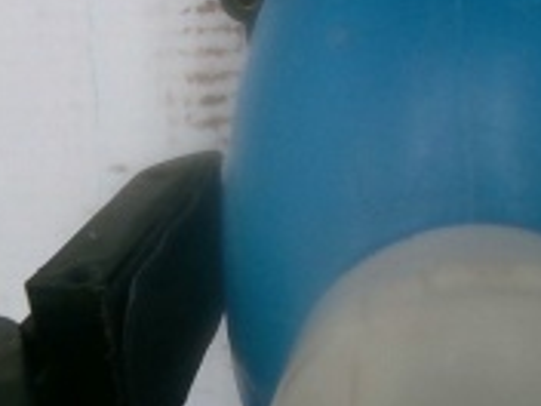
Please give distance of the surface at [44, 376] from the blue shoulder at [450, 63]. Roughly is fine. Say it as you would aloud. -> five centimetres
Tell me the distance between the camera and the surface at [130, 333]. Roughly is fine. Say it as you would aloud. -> eight centimetres
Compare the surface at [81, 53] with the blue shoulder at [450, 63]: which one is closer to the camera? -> the blue shoulder at [450, 63]
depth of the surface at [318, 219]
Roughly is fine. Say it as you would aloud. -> seven centimetres
